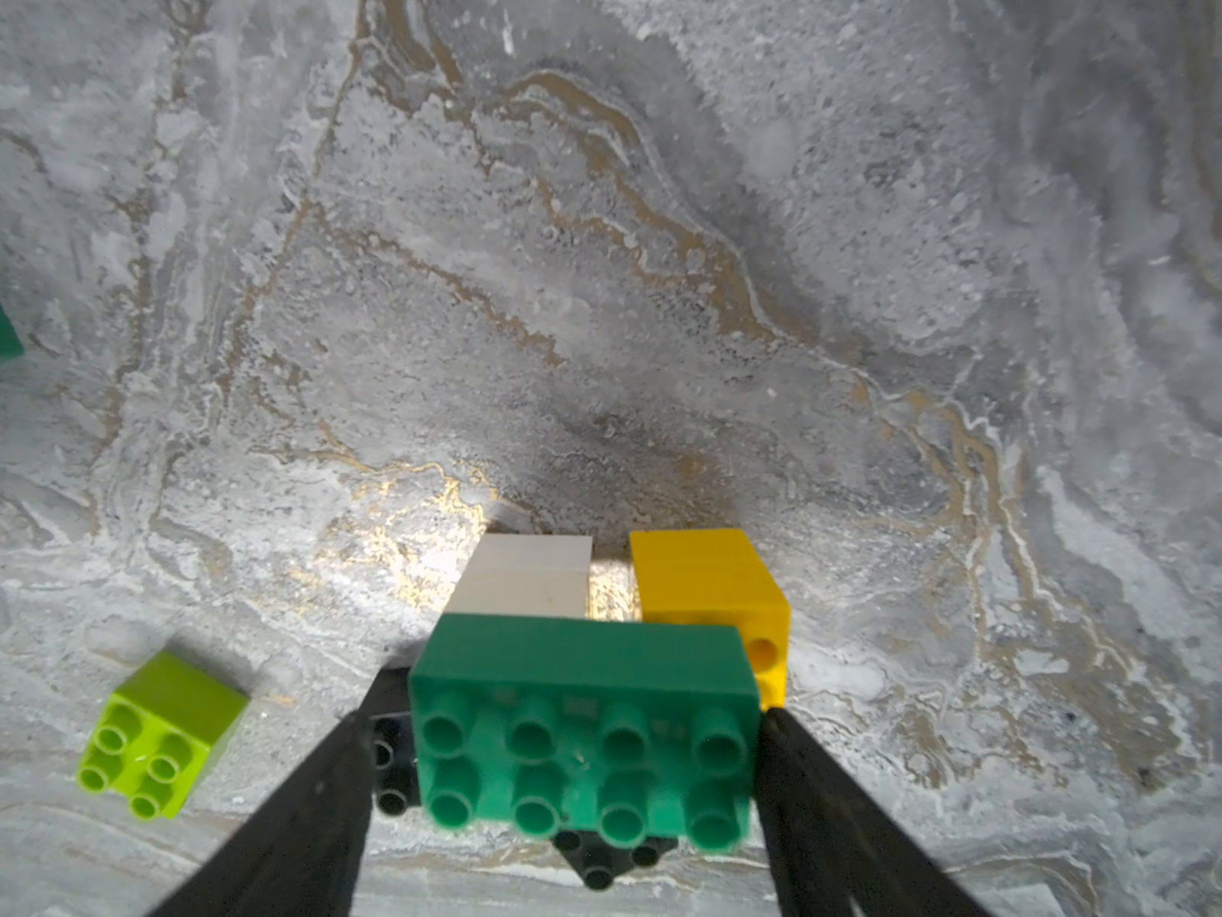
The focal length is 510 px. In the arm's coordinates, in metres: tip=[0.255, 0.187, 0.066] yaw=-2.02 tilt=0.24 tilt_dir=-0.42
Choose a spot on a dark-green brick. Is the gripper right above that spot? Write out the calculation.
Dark-green brick: at (580, 714)
Where the gripper would land: (574, 740)
Error right in the image ~ 0.002 m
Error up in the image ~ 0.010 m
Image right, in the arm's axes = (cos(yaw), sin(yaw)) = (cos(-2.02), sin(-2.02)) = (-0.434, -0.901)
Image up, in the arm's axes = (-sin(yaw), cos(yaw)) = (0.901, -0.434)
Move = error right * image right + error up * image up = 0.002 * (-0.434, -0.901) + 0.010 * (0.901, -0.434) = (0.008, -0.006) m
Goal = tip + move = (0.255, 0.187) + (0.008, -0.006) = (0.263, 0.181) m
Length of the move = sqrt(0.008**2 + (-0.006)**2) = 0.010 m
Lined up (within 0.02 m)? 0.010 < 0.02, so yes
